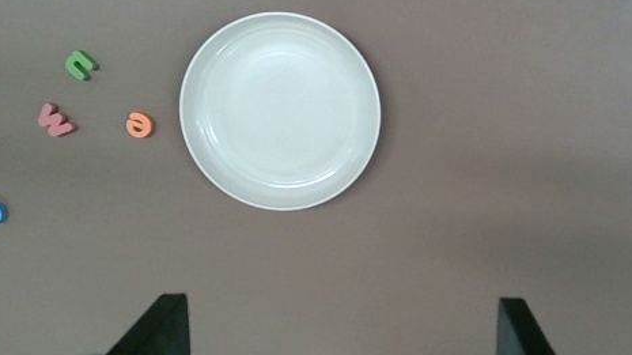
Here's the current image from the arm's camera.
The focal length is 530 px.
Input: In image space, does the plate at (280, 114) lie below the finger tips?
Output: no
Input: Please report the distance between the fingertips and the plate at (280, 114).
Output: approximately 391 millimeters
